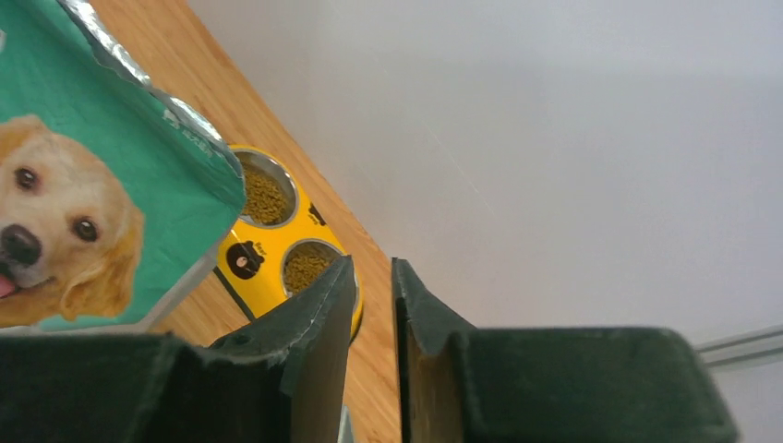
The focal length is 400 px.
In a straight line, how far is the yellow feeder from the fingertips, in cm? 43.1
